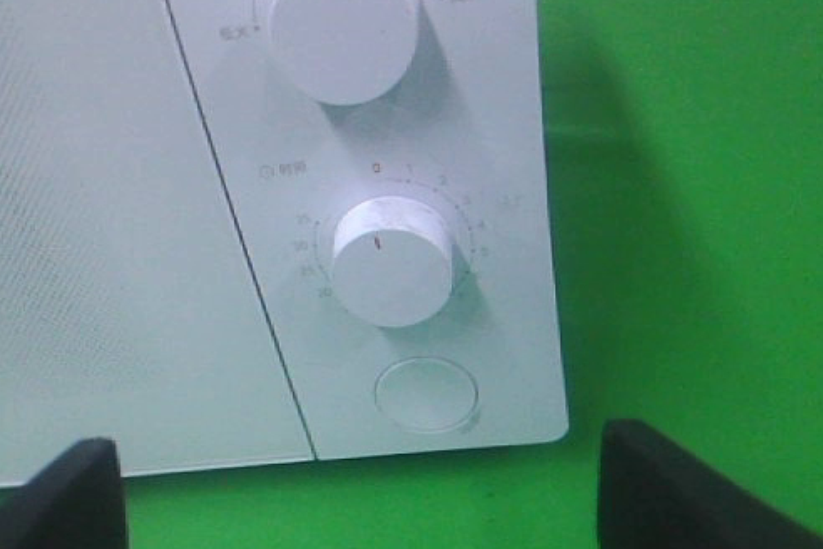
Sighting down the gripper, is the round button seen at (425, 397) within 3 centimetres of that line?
no
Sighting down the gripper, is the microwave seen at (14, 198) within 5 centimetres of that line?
no
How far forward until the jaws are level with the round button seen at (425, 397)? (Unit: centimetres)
Approximately 15.2 centimetres.
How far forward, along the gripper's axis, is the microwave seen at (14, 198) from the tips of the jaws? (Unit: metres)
0.141 metres or so.
